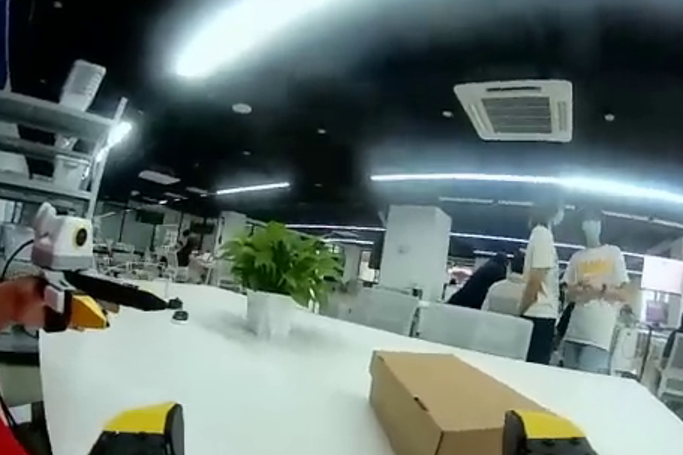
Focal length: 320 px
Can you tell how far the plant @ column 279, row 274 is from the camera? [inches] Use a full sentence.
The depth of the plant @ column 279, row 274 is 32.6 inches.
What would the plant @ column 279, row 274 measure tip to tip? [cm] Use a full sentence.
Judging from the image, the plant @ column 279, row 274 is about 34.7 centimetres long.
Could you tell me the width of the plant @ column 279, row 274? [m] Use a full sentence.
Side to side, the width of the plant @ column 279, row 274 is about 0.178 metres.
